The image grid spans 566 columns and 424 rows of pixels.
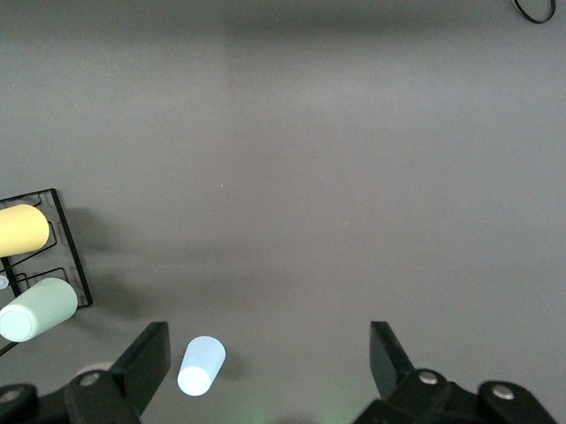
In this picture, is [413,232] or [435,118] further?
[413,232]

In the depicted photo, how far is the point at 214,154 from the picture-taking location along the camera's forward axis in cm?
58.2

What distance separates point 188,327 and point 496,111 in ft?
2.183

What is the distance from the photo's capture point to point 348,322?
64.5 centimetres

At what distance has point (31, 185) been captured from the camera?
597 millimetres

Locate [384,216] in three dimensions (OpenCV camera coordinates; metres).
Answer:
(0.174, 0.006, 0.602)

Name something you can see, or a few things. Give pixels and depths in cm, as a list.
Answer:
- yellow cup [22,228]: 49.6 cm
- pale green cup [40,309]: 49.2 cm
- light blue cup [202,366]: 58.3 cm

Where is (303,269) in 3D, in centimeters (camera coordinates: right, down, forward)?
(3.4, 10.3, 62.4)

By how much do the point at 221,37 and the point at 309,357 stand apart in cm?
59.2

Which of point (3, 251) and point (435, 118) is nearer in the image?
point (3, 251)

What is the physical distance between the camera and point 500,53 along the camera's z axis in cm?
54.4

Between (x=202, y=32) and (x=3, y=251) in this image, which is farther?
(x=202, y=32)

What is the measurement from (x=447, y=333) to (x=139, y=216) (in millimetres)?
612

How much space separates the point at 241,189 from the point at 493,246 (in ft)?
1.512

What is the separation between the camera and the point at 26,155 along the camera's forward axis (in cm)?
58.6

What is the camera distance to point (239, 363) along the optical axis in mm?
666

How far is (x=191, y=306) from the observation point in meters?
0.641

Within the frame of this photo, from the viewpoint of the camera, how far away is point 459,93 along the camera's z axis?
0.557 metres
